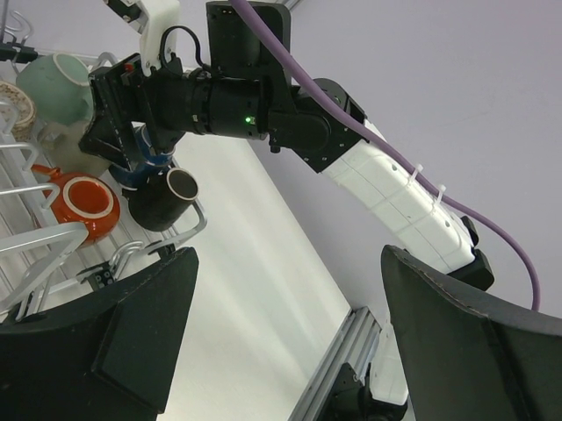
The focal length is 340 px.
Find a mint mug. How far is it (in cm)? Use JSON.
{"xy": [55, 81], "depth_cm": 40.7}
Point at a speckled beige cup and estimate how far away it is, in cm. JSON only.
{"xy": [26, 104], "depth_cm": 37.7}
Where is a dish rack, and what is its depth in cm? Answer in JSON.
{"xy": [46, 271], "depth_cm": 24.2}
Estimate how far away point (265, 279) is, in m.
0.667
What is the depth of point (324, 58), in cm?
78.4
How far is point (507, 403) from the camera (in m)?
0.065
